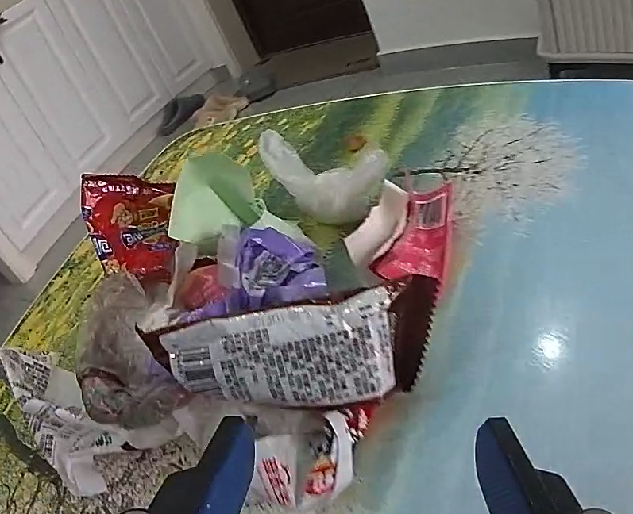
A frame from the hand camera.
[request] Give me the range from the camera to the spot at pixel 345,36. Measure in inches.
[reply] 91.4 inches
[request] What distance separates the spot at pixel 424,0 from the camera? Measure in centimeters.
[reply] 144.9 centimeters
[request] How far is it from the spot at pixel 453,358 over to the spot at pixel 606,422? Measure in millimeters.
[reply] 72 millimeters
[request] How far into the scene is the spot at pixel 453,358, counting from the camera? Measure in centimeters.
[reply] 20.2 centimeters
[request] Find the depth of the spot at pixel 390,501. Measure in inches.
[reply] 6.5 inches
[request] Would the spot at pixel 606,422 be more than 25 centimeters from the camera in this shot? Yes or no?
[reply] No
